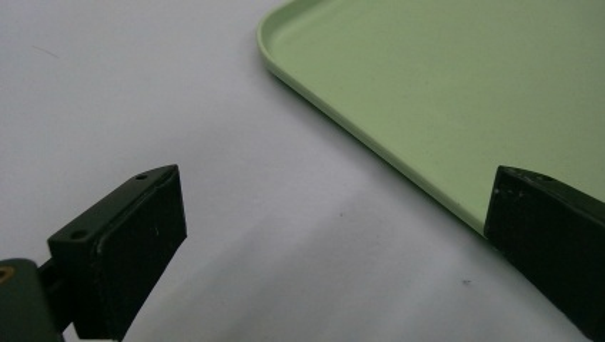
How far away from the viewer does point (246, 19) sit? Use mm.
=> About 201 mm.
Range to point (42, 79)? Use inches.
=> About 7 in.
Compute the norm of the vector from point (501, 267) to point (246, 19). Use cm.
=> About 20 cm.
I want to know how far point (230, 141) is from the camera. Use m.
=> About 0.16 m.
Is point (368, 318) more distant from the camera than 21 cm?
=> No.
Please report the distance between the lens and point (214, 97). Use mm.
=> About 169 mm.
